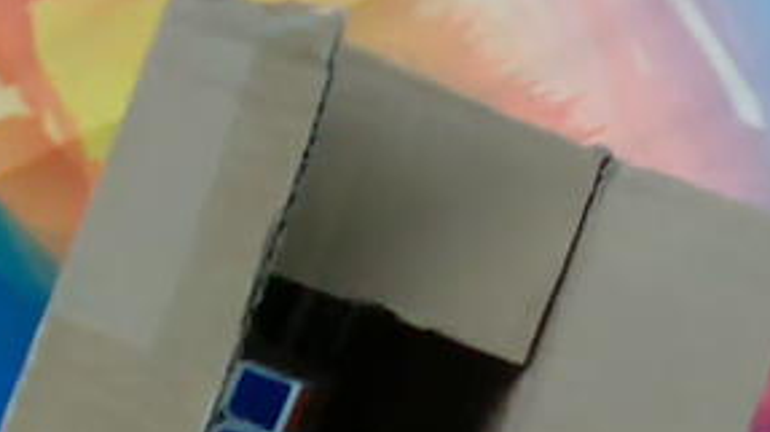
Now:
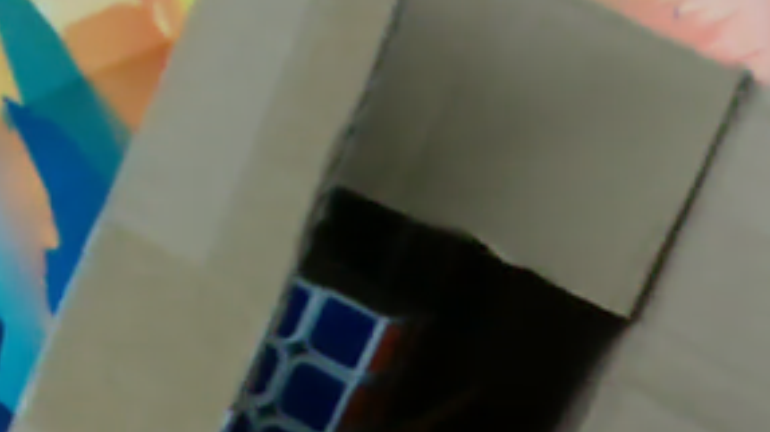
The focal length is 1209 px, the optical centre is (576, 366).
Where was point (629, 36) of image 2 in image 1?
[504, 127]
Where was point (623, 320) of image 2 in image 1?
[519, 368]
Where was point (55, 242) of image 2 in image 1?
out of view
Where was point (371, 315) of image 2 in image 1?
[285, 381]
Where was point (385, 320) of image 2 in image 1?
[298, 385]
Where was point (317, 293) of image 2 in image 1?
[238, 366]
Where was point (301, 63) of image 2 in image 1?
[229, 171]
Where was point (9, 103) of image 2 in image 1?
out of view
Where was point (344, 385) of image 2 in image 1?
out of view
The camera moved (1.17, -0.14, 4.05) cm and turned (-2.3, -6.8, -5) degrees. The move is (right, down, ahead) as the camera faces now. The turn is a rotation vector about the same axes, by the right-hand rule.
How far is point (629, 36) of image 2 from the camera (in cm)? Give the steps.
In image 1: (504, 127)
Lens distortion: small
With the camera's turn undone = (504, 127) rotated by (2.3, 6.8, 5) degrees = (671, 77)
Disparity in x = 671 - 629 = 42 px
Pixels from centre = 671 - 576 = 95 px
Depth = (focal length * move right - pixels from centre * move ahead) / disparity = (1209 * 1.17 - 95 * 4.05) / 42 = (1414.53 - 384.75) / 42 = 1029.78 / 42 = 24.5 cm
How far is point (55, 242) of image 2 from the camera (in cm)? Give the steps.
In image 1: out of view, so can't triangulate
Estimated depth ≈ 38.7 cm
